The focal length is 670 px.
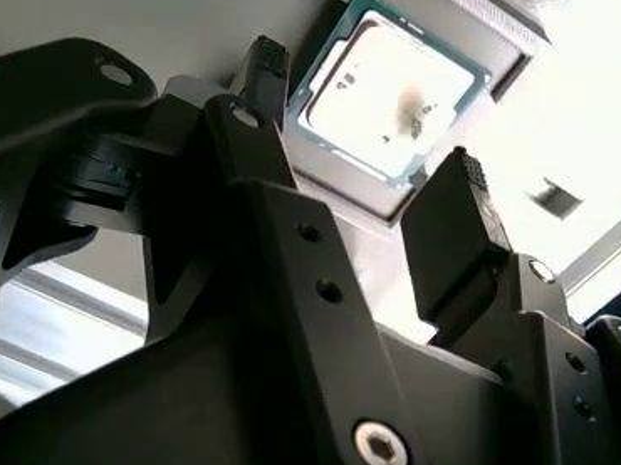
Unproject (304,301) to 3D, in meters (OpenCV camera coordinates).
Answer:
(-0.001, 0.008, 0.081)

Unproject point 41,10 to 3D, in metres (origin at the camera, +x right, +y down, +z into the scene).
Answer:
(-0.065, -0.053, 0.166)

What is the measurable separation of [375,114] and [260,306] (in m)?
0.091

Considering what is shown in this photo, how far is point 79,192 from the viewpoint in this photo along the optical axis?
0.107 meters

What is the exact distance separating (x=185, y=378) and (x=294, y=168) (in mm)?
110

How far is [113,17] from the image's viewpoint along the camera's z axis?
0.545 feet

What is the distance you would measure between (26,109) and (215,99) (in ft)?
0.117

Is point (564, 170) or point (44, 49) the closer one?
point (44, 49)

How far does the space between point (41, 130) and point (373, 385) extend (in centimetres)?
5.6

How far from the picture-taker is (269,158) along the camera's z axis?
0.363 ft

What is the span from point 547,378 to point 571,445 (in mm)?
12

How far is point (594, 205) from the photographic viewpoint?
0.200 meters

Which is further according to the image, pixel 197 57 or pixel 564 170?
pixel 564 170

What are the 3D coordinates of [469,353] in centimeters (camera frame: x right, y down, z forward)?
(2.8, 2.2, 11.7)

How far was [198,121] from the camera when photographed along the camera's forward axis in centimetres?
11.9

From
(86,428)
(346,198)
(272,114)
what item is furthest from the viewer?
(346,198)

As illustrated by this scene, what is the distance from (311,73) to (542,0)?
57 mm

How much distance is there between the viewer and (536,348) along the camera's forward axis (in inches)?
3.96

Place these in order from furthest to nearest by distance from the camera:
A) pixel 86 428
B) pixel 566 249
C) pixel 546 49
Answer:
1. pixel 566 249
2. pixel 546 49
3. pixel 86 428

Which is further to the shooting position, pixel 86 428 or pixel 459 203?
pixel 459 203

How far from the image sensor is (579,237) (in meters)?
0.207

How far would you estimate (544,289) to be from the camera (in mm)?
124

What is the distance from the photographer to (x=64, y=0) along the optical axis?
164 millimetres
